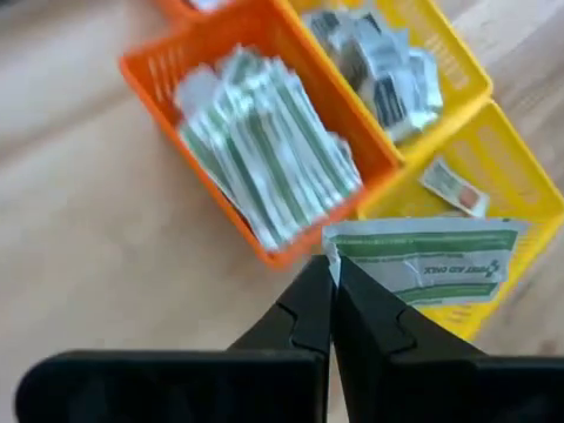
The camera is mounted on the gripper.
What's nearer the camera in this picture, the spot at pixel (324, 338) or the green-and-white packet at pixel (422, 261)?
The spot at pixel (324, 338)
What depth does the camera see the spot at pixel (248, 67) at?
About 0.257 meters
Please determine whether the spot at pixel (310, 350) is closer to the camera than the spot at pixel (14, 354). Yes or no?
Yes
The green-and-white packet at pixel (422, 261) to the spot at pixel (14, 354), how far?
About 0.244 meters
